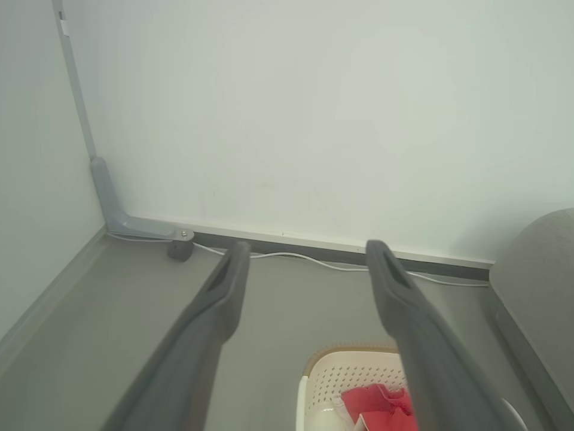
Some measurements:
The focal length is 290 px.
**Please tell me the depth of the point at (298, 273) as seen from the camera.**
About 785 mm.

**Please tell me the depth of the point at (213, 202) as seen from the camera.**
About 771 mm.

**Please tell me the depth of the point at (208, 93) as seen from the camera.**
About 617 mm.

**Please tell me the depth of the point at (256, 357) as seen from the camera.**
About 580 mm.

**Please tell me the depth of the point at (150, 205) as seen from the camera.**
About 793 mm.

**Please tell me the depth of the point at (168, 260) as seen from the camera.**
About 785 mm.

